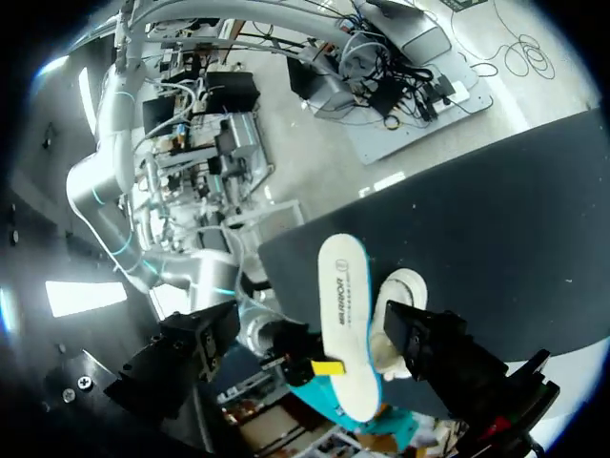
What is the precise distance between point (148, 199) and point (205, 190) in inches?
73.43

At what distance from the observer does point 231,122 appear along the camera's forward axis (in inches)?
65.29

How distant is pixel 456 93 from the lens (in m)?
0.515

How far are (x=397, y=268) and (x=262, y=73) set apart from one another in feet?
7.073

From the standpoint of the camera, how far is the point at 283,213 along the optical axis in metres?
1.841

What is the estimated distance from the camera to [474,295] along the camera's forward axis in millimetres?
230

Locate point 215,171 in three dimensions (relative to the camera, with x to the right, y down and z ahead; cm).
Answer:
(-110.7, -74.1, 211.8)

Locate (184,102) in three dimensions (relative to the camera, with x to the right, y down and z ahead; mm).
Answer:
(-1290, -1353, 1443)

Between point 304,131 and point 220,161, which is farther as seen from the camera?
point 220,161

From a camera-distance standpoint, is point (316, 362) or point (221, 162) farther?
point (221, 162)

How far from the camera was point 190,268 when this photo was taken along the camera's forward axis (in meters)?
0.362

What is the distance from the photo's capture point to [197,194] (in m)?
3.422

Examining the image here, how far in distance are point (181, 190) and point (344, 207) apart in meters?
3.661

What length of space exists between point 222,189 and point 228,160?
1.005 m

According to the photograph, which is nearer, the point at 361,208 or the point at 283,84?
the point at 361,208

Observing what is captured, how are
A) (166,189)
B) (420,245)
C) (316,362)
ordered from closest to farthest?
(316,362) < (420,245) < (166,189)

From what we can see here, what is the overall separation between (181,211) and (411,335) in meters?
4.794

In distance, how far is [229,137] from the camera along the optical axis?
1666mm

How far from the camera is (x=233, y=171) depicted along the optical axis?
211.1 cm

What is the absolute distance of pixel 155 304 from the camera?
10.959 feet

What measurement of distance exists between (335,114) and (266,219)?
144.0 centimetres

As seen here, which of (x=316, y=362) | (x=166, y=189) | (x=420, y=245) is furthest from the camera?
(x=166, y=189)

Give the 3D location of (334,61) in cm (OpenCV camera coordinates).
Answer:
(12.1, -86.2, 72.8)
